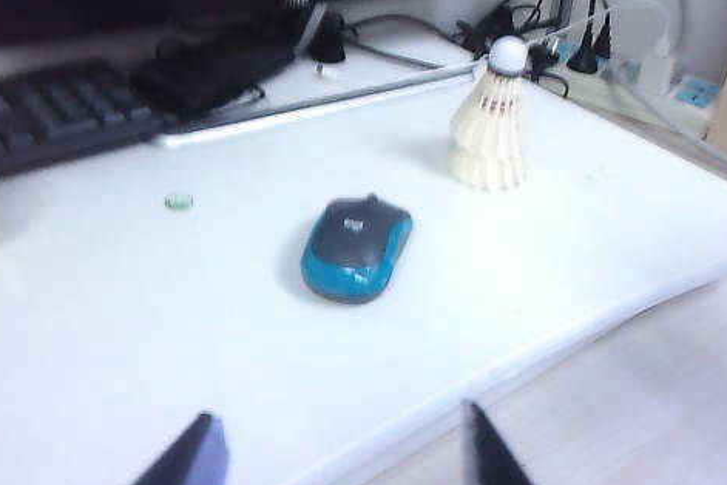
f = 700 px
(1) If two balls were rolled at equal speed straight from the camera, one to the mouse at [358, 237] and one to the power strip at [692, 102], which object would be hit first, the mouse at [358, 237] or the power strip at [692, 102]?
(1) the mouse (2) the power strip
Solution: (1) the mouse
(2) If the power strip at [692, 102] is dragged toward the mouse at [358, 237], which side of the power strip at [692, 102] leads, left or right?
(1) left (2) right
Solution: (1) left
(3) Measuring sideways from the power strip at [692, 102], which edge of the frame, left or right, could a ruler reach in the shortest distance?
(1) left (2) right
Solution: (2) right
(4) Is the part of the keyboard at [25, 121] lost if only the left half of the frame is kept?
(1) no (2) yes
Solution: (1) no
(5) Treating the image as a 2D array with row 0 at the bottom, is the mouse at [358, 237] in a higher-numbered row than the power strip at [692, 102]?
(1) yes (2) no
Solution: (2) no
